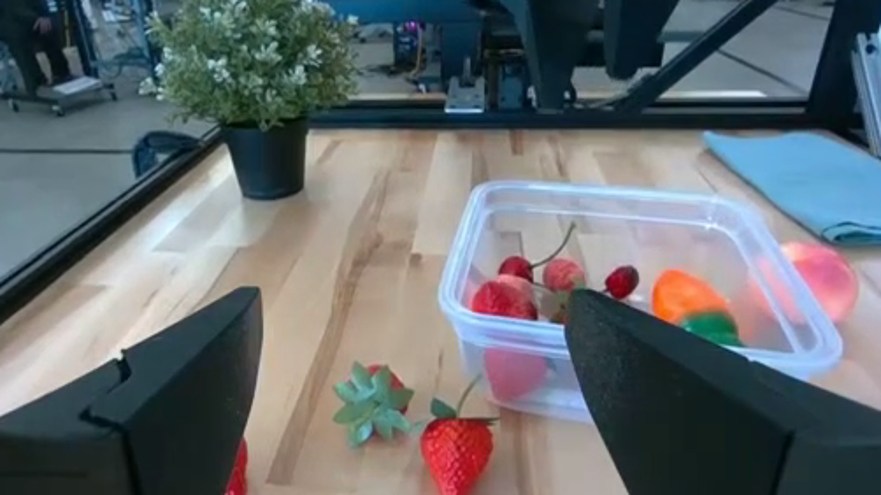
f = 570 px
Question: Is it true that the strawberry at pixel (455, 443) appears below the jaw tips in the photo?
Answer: yes

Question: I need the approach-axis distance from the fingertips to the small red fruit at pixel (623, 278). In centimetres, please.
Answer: ~23.0 centimetres

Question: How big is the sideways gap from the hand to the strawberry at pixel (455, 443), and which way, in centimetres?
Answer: 3.0 centimetres to the right

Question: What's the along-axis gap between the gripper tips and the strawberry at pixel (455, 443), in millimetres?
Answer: ~108 millimetres

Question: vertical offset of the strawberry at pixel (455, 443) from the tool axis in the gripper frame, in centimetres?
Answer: 12.9 centimetres down

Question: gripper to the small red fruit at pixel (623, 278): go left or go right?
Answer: right

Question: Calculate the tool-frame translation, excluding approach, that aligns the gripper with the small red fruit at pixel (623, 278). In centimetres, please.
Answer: 15.5 centimetres to the right and 10.7 centimetres down

